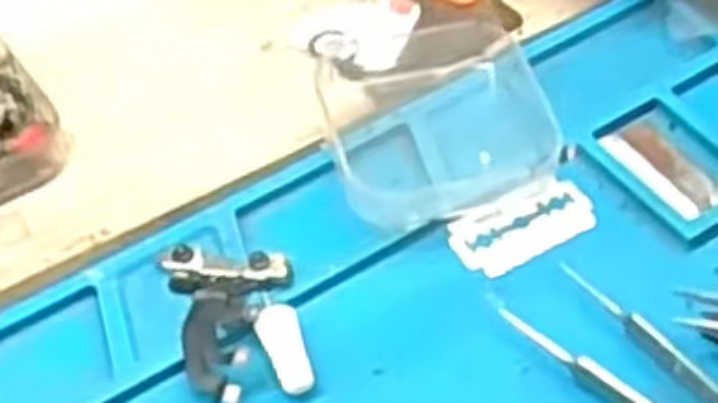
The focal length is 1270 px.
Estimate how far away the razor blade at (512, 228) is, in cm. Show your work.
Opposite edges: (458, 258), (585, 194)
Real size ≈ 4.0 cm
Size in pixels = √((585 - 458)² + (258 - 194)²) = 142 px
Depth = focal length · real size / size in pixels = 1270 · 4.0 / 142 = 35.8 cm
